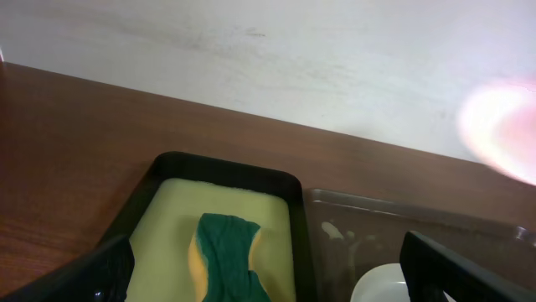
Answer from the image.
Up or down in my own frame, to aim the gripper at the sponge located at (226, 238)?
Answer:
In the gripper's own frame, the vertical direction toward the sponge located at (226, 238) is down.
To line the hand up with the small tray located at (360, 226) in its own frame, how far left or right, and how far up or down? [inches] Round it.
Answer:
Aligning the claw with the small tray located at (360, 226) in the tool frame takes 5 inches right and 7 inches down.
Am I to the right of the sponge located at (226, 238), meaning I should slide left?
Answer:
Yes.
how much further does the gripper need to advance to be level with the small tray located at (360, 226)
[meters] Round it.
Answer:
Depth-wise, along the approach, the small tray located at (360, 226) lies in front of the fingers by 0.22 meters.
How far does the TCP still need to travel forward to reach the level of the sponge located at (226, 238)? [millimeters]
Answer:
Depth-wise, along the approach, the sponge located at (226, 238) lies in front of the fingers by 132 millimeters.
